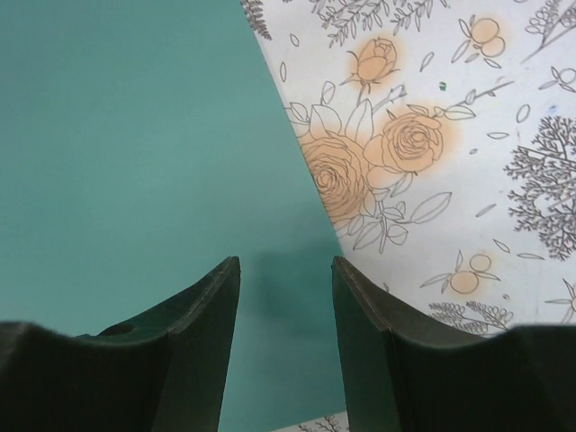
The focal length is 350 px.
1. Between the folder at (135, 153) and point (165, 217), how far is it in cm? A rough figure will do. Write numbers in words.
four centimetres
2. In this picture, how far from the camera is the folder at (135, 153) in cm? A rough figure will do. Write numbers in words.
nineteen centimetres
3. Say the depth of point (165, 217). (Unit: cm) A rough figure will do. Write numbers in words.
nineteen centimetres
4. Would point (393, 311) be farther from the viewpoint than point (530, 28)?
no
